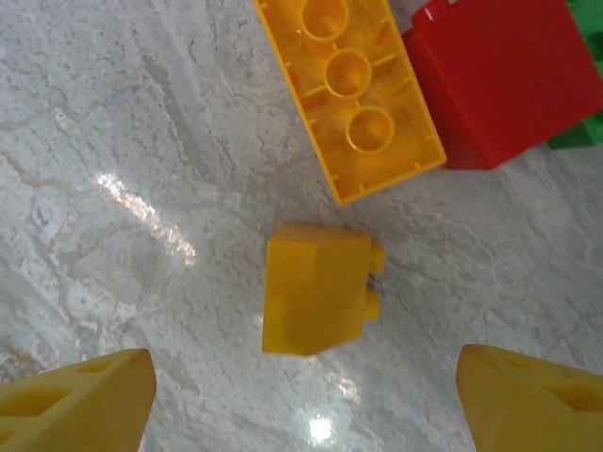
**depth of the small yellow lego located at <316, 287>**
9.7 centimeters

**Please report the distance between the lens and the long upturned yellow lego located at <353, 89>.**
10.7 centimeters

**More than 5.9 centimeters between the camera and point <386, 279>? Reply YES or NO.**
YES

**Measure the straight-line distance from point <20, 314> to point <105, 69>.**
9.5 centimeters

**So how far is point <386, 279> from the long upturned yellow lego located at <353, 89>?**
6.3 centimeters

**i need the depth for point <324, 337>**
10.2 centimeters

**depth from camera for point <105, 69>**
12.1 centimeters

